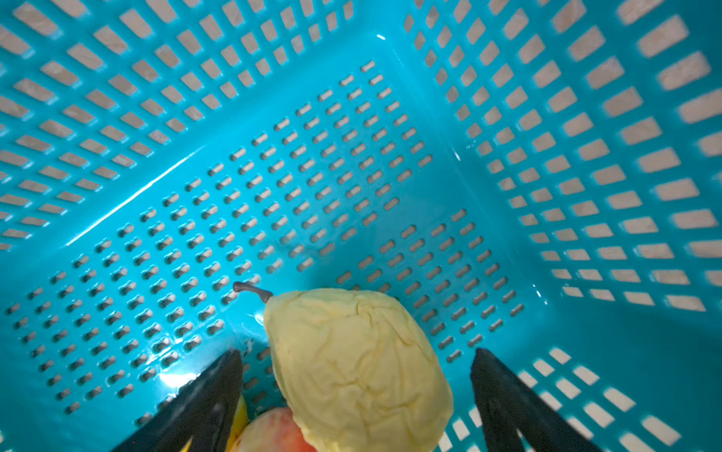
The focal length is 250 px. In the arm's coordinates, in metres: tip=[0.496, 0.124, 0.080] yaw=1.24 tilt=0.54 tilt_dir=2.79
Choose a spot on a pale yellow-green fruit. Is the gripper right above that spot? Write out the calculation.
Pale yellow-green fruit: pixel (357, 369)
Where the gripper would land: (353, 367)
Offset right in the image ≈ 0.001 m
Offset up in the image ≈ -0.001 m
Image right, in the arm's axes = (cos(yaw), sin(yaw)) = (cos(1.24), sin(1.24)) = (0.325, 0.946)
Image up, in the arm's axes = (-sin(yaw), cos(yaw)) = (-0.946, 0.325)
Move = offset right × image right + offset up × image up = 0.001 × (0.325, 0.946) + (-0.001) × (-0.946, 0.325) = (0.001, 0.001) m
Goal = tip + move = (0.496, 0.124) + (0.001, 0.001) = (0.497, 0.125) m
Length of the move = √(0.001² + 0.001²) = 0.001 m
Lined up (within 0.02 m)? 0.001 < 0.02, so yes
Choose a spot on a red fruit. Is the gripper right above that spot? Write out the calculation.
Red fruit: pixel (272, 434)
Where the gripper would land: (353, 367)
Offset right in the image ≈ -0.038 m
Offset up in the image ≈ -0.038 m
Image right, in the arm's axes = (cos(yaw), sin(yaw)) = (cos(1.24), sin(1.24)) = (0.325, 0.946)
Image up, in the arm's axes = (-sin(yaw), cos(yaw)) = (-0.946, 0.325)
Move = offset right × image right + offset up × image up = -0.038 × (0.325, 0.946) + (-0.038) × (-0.946, 0.325) = (0.024, -0.048) m
Goal = tip + move = (0.496, 0.124) + (0.024, -0.048) = (0.520, 0.076) m
Length of the move = √(0.024² + (-0.048)²) = 0.054 m
Lined up (within 0.02 m)? 0.054 ≥ 0.02, so no
